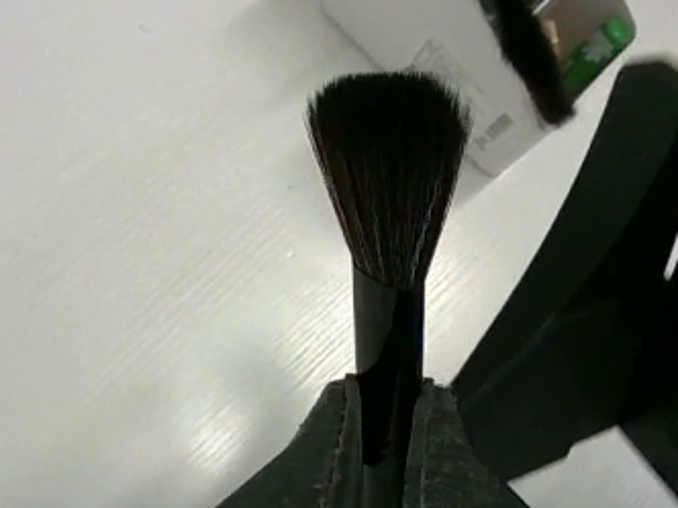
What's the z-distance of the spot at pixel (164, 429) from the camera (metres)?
0.381

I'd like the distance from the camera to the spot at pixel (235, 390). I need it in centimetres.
39.4

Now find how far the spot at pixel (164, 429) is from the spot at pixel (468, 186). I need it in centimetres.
21.1

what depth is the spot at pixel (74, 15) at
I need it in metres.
0.430

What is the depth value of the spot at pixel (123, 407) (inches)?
15.0

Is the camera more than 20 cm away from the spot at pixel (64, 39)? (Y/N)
Y.

